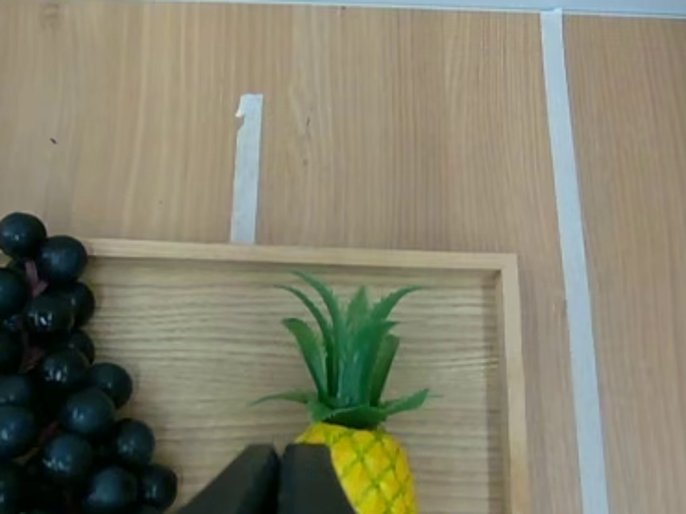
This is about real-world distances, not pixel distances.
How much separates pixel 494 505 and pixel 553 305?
0.328ft

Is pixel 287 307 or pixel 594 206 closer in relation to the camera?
pixel 287 307

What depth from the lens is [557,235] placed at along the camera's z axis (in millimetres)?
358

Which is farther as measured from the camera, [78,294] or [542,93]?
[542,93]

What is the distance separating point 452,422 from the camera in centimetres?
31.9

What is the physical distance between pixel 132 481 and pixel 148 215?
0.447 ft

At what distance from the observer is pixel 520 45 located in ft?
1.294

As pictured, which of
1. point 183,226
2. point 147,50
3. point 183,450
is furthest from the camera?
point 147,50

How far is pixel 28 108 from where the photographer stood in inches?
14.92

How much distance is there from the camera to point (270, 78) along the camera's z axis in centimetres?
38.6

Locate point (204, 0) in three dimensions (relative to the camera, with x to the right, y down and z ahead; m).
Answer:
(-0.076, -0.142, 0.402)

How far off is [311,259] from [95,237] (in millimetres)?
111

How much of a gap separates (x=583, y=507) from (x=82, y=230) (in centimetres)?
27.1

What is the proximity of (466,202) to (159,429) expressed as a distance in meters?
0.183

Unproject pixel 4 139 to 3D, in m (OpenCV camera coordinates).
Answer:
(-0.173, -0.060, 0.373)

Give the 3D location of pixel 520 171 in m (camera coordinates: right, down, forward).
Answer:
(0.092, -0.044, 0.370)

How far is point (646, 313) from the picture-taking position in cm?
34.5

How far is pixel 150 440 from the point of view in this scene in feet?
0.965

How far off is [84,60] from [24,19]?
0.142 ft

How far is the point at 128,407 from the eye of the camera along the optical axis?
32.0cm

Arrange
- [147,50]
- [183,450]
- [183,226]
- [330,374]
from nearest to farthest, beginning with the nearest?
[330,374] → [183,450] → [183,226] → [147,50]

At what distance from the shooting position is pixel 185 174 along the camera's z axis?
367 mm

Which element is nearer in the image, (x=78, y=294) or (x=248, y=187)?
(x=78, y=294)
